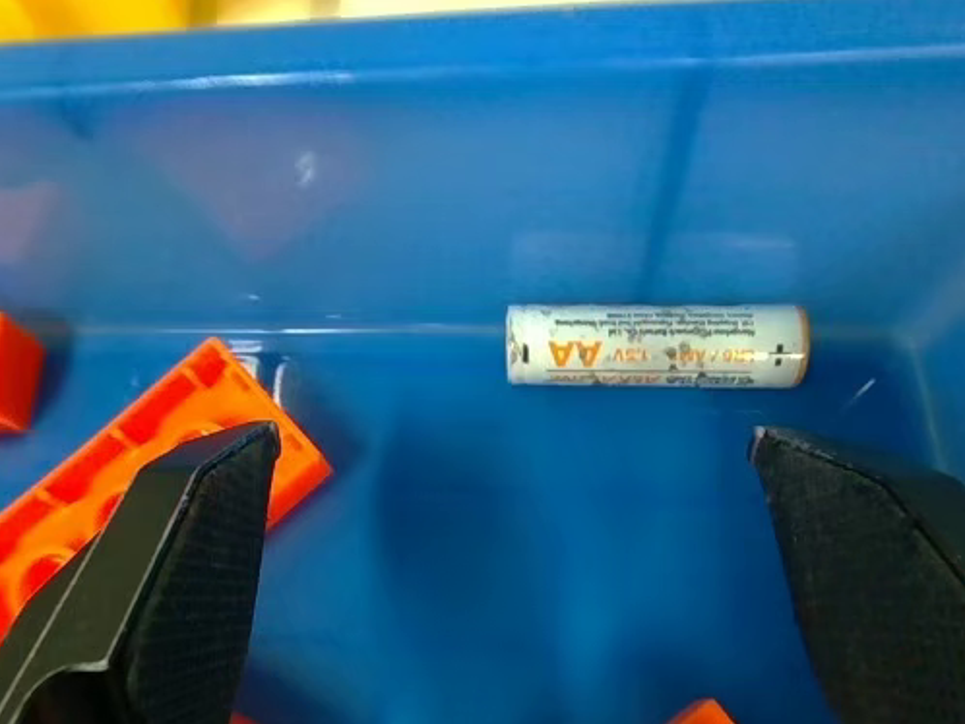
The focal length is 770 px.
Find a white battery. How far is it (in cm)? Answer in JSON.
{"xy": [560, 345], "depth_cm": 12.8}
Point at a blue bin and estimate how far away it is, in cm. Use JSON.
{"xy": [526, 572], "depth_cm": 12.5}
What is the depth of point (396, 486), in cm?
13.4
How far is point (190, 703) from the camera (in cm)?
6.7
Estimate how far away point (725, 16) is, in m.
0.09
